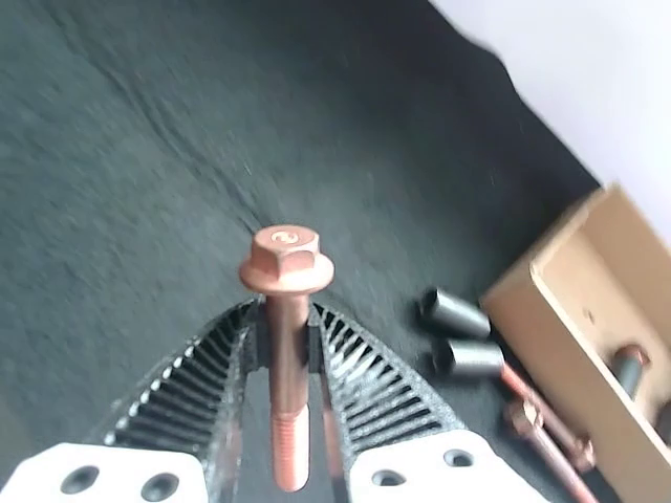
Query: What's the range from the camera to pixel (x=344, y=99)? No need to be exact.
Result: 11 inches
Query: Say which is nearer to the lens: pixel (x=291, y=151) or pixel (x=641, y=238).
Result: Pixel (x=291, y=151)
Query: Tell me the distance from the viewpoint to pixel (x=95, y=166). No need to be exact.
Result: 8 inches
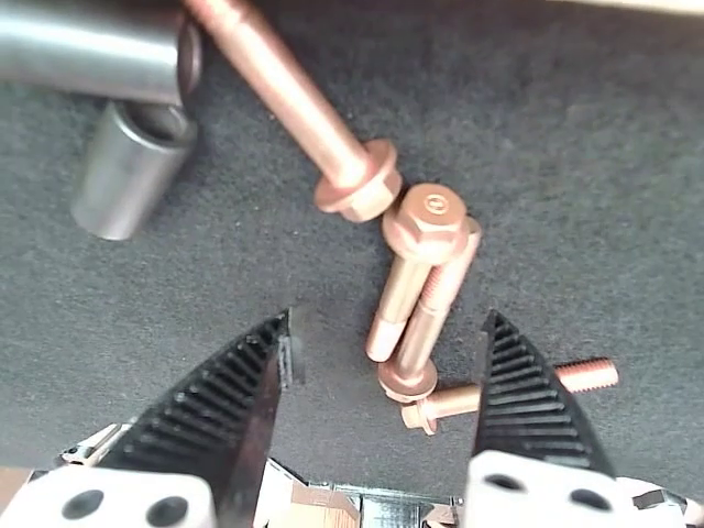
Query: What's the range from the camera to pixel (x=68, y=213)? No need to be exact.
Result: 6 inches
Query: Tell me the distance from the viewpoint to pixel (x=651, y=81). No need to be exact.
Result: 4 inches
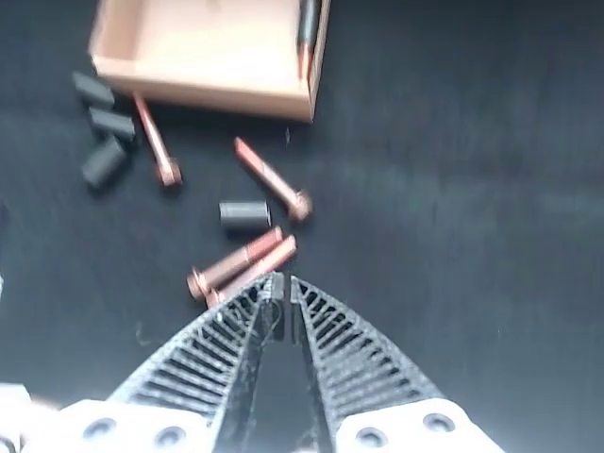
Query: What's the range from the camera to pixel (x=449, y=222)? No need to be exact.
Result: 12 inches
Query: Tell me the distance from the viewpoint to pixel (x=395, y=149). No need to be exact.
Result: 13 inches
